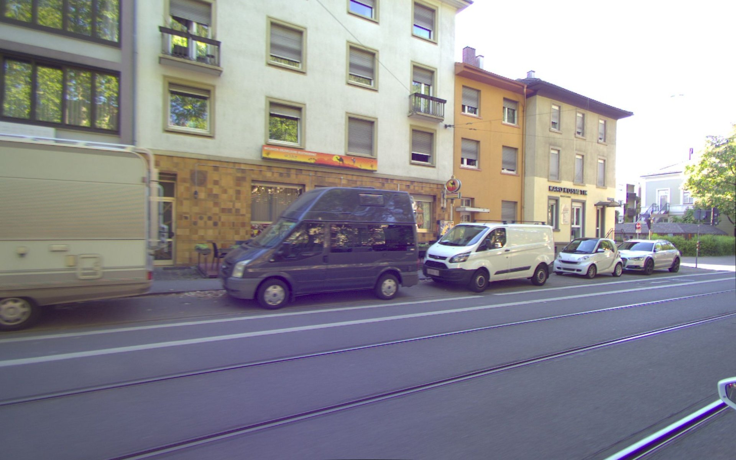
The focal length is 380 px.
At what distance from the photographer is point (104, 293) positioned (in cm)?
649

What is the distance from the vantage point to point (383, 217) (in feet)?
31.0

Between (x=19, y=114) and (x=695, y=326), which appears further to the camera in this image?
(x=19, y=114)

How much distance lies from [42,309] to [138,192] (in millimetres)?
3108

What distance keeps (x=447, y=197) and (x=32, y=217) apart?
17145 millimetres

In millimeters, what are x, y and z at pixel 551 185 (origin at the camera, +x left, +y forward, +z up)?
(-11158, 23338, 2811)

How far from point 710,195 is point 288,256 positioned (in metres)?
48.6

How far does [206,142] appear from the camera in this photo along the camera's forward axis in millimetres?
14021

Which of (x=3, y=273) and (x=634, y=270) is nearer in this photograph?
(x=3, y=273)

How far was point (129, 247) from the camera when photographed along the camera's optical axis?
6.56m

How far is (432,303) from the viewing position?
28.9 ft

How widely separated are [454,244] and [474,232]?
1.75m

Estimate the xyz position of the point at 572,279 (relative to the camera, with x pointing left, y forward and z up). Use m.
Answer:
(-7.36, 13.76, -1.65)

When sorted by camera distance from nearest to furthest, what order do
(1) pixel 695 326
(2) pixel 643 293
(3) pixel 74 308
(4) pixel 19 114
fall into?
(1) pixel 695 326
(3) pixel 74 308
(2) pixel 643 293
(4) pixel 19 114

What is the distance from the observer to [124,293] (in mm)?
6567

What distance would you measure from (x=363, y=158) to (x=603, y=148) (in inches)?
759

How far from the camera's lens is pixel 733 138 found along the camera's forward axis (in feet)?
135

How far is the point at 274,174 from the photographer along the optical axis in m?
15.3

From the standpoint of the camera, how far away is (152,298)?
8405mm

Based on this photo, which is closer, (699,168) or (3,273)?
(3,273)

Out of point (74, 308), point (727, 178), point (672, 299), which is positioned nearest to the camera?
point (74, 308)

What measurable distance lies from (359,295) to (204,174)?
813 cm

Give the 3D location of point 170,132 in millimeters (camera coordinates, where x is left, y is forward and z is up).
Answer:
(7117, 13436, 3418)
